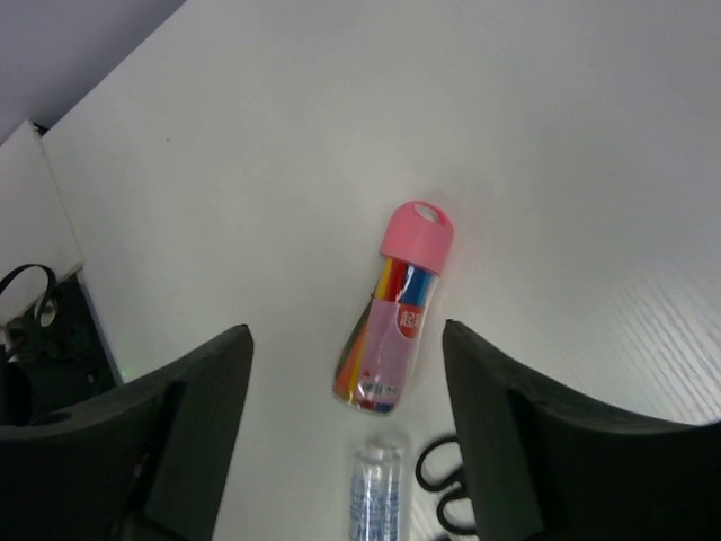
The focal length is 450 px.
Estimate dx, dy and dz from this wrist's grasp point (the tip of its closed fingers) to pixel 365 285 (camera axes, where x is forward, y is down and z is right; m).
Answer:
(0.168, -0.011, 0.007)

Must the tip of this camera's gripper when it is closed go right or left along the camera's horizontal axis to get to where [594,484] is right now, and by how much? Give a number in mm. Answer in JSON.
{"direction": "right", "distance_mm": 33}

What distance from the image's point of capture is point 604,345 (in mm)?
262

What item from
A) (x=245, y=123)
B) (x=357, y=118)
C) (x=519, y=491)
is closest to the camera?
(x=519, y=491)

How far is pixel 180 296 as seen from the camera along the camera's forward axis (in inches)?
14.69

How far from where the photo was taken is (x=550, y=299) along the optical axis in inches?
10.81

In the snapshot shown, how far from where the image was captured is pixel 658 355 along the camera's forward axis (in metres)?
0.251

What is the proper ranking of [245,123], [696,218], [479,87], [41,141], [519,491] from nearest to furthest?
[519,491]
[696,218]
[479,87]
[245,123]
[41,141]

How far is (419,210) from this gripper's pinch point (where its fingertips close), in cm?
14.8

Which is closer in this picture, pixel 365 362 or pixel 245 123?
pixel 365 362

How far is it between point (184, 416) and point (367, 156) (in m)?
0.267

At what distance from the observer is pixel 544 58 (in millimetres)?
292

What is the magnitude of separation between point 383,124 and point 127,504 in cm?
30.0

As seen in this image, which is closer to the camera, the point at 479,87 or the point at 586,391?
the point at 586,391

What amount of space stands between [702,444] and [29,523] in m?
0.075

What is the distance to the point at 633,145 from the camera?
268 mm

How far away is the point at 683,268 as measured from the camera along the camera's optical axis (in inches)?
9.92

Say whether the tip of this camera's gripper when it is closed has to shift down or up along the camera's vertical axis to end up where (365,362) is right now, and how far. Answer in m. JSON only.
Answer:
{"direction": "down", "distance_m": 0.034}

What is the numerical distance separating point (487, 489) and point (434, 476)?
20.4 cm

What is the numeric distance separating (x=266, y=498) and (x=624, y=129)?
1.141 feet

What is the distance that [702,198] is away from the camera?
253mm

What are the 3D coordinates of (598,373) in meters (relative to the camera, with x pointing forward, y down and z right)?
(0.261, 0.059, 0.139)

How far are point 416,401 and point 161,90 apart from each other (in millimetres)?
355

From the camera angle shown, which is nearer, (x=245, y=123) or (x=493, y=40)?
(x=493, y=40)

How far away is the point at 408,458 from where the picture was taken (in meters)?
0.291

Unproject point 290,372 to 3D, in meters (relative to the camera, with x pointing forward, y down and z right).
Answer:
(0.330, 0.073, -0.054)

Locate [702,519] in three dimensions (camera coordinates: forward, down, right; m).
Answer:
(0.040, 0.022, 0.031)
